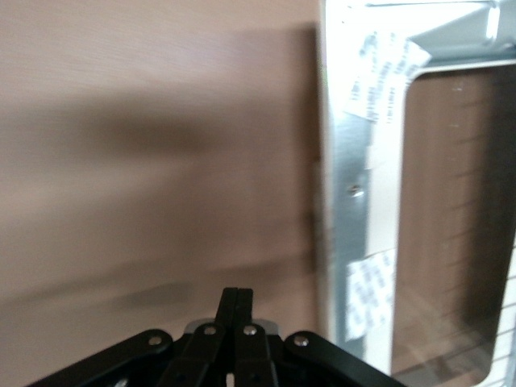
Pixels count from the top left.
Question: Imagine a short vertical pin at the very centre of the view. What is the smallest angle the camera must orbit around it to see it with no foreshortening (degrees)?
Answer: 67

